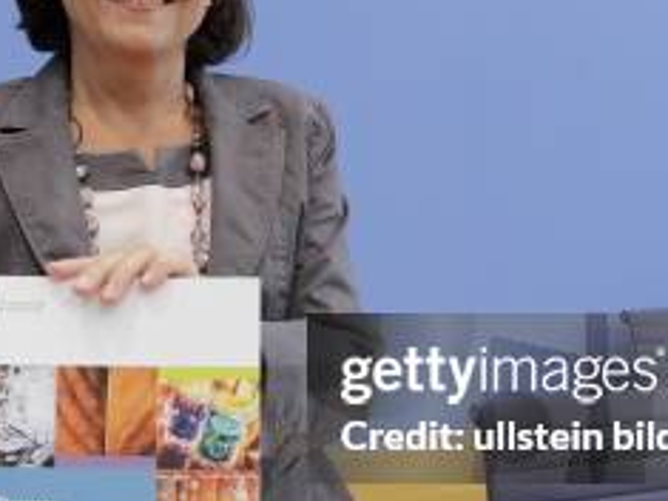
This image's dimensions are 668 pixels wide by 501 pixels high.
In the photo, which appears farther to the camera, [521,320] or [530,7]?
[530,7]

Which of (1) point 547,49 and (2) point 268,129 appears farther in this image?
(1) point 547,49

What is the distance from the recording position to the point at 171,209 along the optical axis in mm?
1399

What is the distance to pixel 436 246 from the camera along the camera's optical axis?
165 inches

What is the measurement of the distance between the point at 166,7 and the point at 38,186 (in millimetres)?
229

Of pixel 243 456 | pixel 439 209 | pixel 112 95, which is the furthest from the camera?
pixel 439 209

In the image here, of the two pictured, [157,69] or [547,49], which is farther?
[547,49]

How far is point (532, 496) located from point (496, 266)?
1.99m

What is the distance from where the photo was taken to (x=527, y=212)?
4.43m

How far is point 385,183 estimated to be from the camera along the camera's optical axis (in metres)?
4.07

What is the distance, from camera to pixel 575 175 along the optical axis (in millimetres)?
4558

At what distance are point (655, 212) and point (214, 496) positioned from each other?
3836 millimetres

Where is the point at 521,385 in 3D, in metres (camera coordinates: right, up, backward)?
(0.19, -0.14, -1.43)

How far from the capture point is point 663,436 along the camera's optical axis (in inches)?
65.8

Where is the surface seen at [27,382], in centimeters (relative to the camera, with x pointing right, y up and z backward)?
(-28, -12, -117)

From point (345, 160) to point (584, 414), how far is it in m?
2.53

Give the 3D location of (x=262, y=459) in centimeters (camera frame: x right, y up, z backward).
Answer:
(-7, -20, -125)

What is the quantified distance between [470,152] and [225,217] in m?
2.94

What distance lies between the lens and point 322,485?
1.42 metres

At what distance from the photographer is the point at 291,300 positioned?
1.48 m

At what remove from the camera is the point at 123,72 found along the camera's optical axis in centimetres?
141

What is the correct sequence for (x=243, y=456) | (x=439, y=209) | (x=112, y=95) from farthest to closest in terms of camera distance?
(x=439, y=209)
(x=112, y=95)
(x=243, y=456)

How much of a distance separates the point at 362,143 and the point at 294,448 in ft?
8.94
